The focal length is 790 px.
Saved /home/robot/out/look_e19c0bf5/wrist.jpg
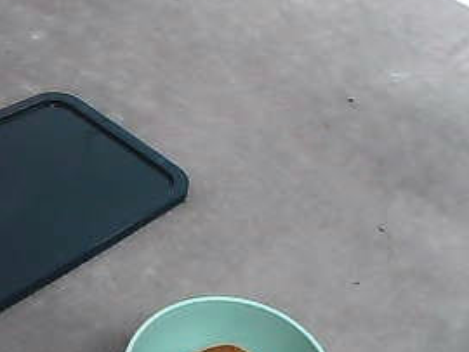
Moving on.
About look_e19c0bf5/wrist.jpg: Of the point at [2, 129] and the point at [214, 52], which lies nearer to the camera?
The point at [2, 129]
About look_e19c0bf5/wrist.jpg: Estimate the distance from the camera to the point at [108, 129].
Approx. 669 millimeters
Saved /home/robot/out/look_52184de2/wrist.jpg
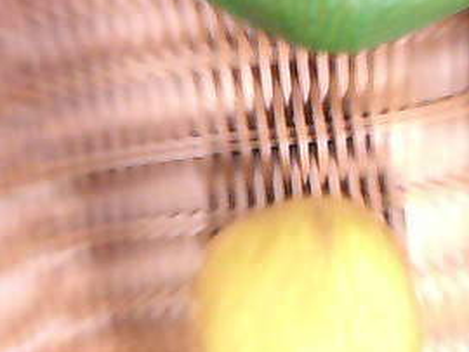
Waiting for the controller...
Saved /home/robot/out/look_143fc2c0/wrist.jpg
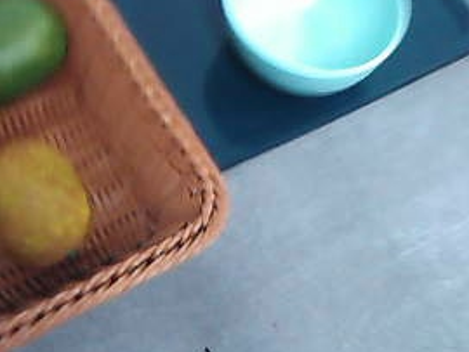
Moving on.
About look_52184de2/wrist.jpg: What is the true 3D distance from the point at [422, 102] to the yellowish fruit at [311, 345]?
Approx. 84 millimeters
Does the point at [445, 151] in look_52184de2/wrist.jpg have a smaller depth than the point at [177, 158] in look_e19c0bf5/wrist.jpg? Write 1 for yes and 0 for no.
1
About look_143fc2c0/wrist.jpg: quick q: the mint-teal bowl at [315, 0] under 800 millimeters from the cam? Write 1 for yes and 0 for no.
1
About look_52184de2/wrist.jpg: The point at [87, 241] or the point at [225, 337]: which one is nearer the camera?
The point at [225, 337]
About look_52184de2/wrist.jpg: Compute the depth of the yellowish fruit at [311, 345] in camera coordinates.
Approx. 184 millimeters
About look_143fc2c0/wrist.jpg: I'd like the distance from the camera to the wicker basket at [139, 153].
Approx. 470 millimeters
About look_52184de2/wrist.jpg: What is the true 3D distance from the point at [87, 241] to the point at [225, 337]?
Approx. 64 millimeters
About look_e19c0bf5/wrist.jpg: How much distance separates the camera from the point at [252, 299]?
Approx. 557 millimeters
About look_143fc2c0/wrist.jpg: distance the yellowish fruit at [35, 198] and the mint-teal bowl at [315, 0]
Approx. 258 millimeters
